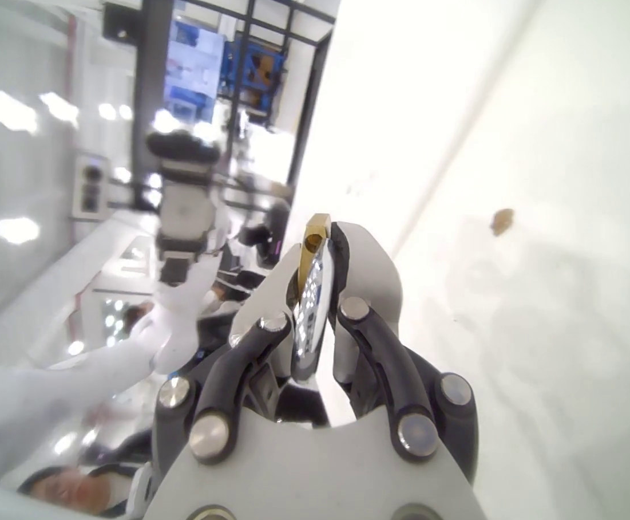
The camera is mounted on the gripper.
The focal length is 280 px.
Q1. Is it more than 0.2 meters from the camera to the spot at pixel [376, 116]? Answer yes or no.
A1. Yes

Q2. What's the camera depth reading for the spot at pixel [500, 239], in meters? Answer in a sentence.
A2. Looking through the camera, the spot at pixel [500, 239] is about 0.133 meters away.

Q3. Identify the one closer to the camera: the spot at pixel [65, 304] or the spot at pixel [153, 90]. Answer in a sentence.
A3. Of the spot at pixel [153, 90] and the spot at pixel [65, 304], the one nearer the lens is the spot at pixel [153, 90].

